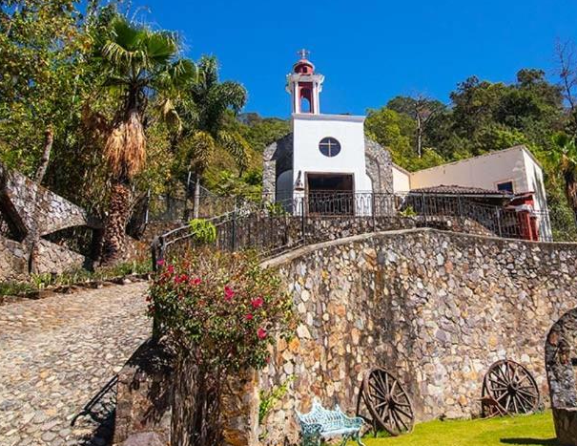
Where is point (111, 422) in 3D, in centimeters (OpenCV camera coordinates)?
(-245, 275, 765)

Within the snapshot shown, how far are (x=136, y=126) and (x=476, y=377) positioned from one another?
12.6m

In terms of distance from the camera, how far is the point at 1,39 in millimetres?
15419

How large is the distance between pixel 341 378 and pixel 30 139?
17.4 metres

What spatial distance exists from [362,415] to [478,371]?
17.0ft

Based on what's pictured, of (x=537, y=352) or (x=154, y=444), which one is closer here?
(x=154, y=444)

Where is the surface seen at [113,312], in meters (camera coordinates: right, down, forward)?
(-3.90, 1.98, 12.25)

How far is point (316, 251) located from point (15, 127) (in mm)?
11801

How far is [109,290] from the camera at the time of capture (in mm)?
14975

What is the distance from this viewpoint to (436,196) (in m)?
22.2

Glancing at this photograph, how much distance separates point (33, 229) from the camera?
1776cm

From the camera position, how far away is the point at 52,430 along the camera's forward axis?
24.5ft

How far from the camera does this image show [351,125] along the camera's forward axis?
96.0 feet

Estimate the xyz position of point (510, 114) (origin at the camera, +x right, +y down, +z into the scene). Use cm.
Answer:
(1959, -963, 4887)

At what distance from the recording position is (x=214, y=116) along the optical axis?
95.9 ft

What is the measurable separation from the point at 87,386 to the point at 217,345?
2549 mm

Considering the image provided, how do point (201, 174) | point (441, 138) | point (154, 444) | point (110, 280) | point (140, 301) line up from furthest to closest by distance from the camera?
point (441, 138), point (201, 174), point (110, 280), point (140, 301), point (154, 444)

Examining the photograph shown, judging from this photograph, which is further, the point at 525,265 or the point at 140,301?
the point at 525,265

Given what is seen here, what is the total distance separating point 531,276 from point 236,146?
18383 millimetres

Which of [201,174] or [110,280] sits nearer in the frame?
[110,280]

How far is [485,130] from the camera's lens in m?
45.9

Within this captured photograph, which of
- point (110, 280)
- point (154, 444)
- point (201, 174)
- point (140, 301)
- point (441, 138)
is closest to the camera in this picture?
point (154, 444)

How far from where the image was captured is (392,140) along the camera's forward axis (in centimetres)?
4884
